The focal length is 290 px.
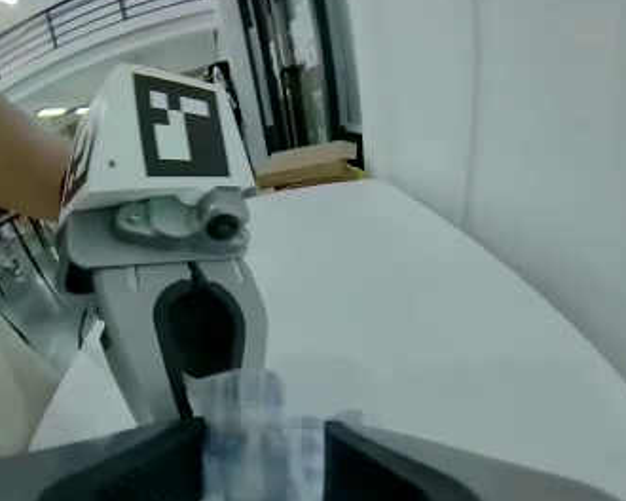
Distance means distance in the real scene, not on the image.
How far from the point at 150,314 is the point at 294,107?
97.98 inches

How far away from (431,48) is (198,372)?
0.637 meters

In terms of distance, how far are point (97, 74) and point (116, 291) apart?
573.6cm

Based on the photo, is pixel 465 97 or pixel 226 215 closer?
pixel 226 215

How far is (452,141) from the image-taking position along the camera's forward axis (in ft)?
1.699

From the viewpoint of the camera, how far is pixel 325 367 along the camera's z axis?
25.3 cm

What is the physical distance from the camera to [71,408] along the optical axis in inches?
8.10

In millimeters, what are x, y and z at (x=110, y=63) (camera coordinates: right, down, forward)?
(-3128, -3195, 3611)

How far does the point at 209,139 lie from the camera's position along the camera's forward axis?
0.137 meters

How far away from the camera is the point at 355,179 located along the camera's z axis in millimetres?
844

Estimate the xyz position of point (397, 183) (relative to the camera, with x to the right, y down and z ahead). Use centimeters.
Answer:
(21.6, -17.2, 73.3)

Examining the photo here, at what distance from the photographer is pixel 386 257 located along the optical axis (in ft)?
1.372

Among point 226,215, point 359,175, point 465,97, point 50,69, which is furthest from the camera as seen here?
point 50,69

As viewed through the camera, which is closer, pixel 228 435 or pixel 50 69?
pixel 228 435

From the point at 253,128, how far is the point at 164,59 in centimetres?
216.9

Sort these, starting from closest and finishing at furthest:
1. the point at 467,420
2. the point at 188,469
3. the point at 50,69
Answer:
the point at 188,469
the point at 467,420
the point at 50,69

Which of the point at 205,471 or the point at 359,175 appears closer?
the point at 205,471

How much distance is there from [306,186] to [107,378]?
69.3cm

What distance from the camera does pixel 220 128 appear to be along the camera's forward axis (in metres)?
0.144

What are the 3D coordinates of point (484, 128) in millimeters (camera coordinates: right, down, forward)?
(281, -200, 434)

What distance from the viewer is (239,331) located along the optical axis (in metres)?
0.151

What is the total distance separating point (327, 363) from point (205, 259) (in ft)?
0.546

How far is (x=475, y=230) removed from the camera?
1.650ft
